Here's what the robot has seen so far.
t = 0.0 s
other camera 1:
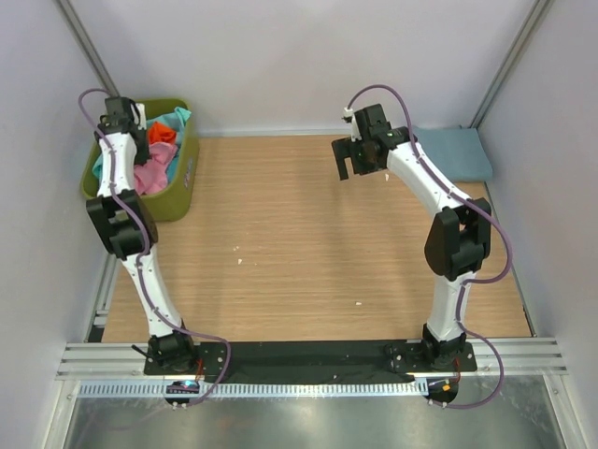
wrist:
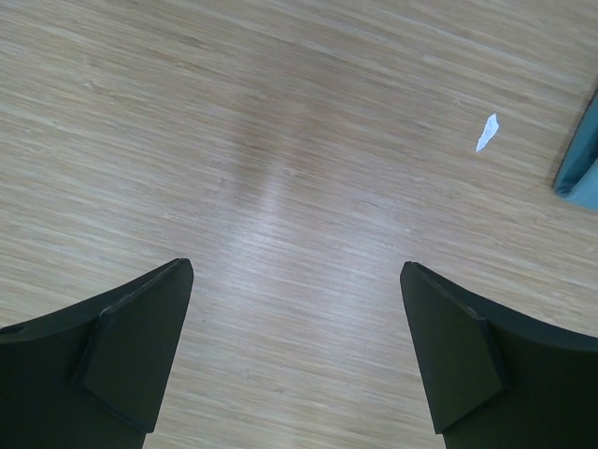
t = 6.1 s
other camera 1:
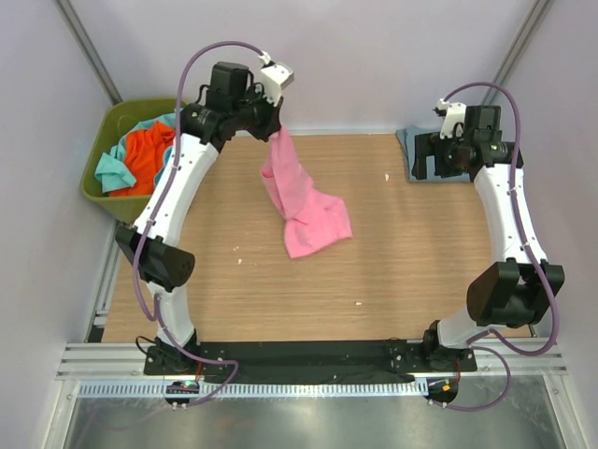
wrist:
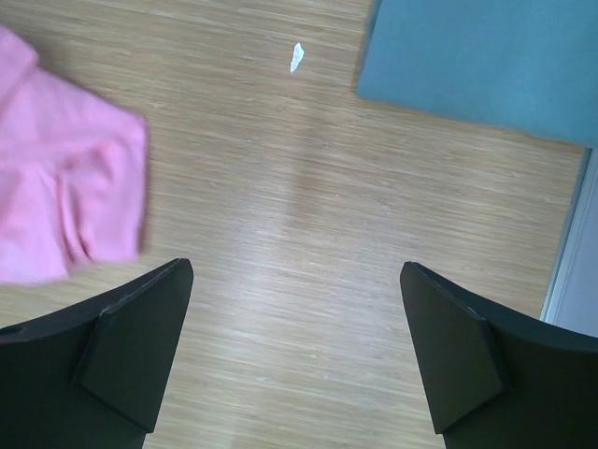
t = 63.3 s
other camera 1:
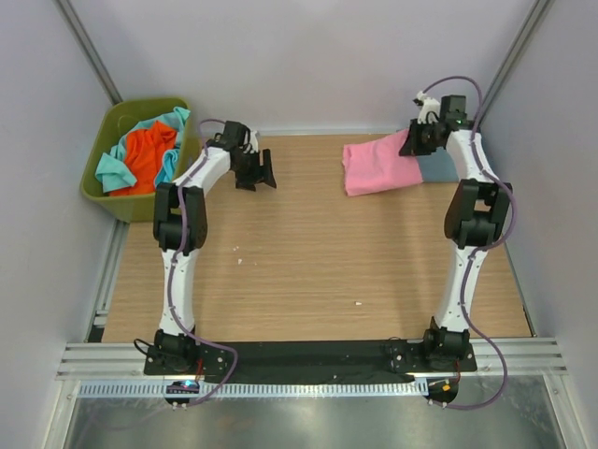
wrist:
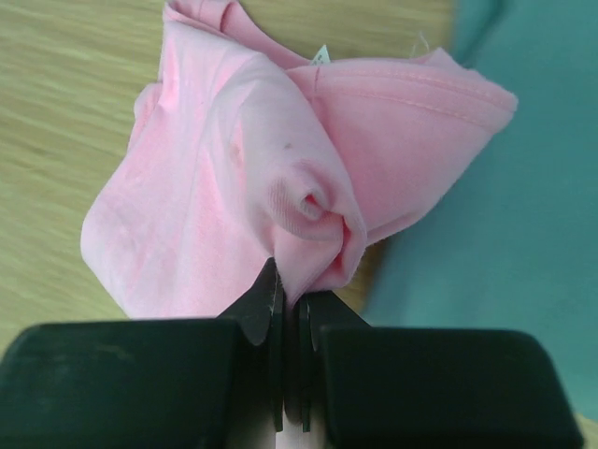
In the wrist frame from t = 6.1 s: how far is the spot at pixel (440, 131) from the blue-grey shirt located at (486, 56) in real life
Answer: 0.075 m
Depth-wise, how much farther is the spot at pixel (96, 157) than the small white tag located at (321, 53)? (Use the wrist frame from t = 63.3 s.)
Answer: 0.056 m
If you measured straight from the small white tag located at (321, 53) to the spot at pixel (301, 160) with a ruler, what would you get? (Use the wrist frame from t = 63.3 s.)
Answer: 0.156 m
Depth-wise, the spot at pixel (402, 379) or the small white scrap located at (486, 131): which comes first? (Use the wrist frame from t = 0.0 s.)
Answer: The small white scrap located at (486, 131)
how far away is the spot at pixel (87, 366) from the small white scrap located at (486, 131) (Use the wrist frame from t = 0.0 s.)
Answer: 0.290 m
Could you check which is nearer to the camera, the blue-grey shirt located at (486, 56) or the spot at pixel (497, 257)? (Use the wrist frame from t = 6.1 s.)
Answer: The blue-grey shirt located at (486, 56)
